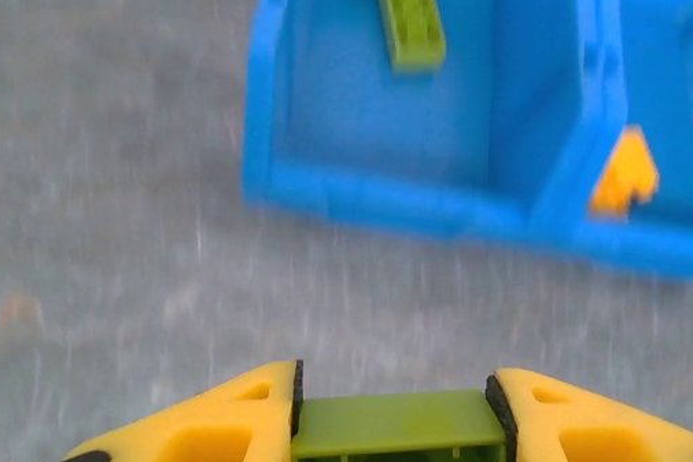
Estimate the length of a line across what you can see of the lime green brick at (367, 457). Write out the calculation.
True span ≈ 2.4 cm
Edge pixels: (292, 457), (504, 457)
Span in the image = 504 − 292 = 212 px
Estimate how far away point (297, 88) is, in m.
0.33
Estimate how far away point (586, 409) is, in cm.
7.5
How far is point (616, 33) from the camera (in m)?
0.25
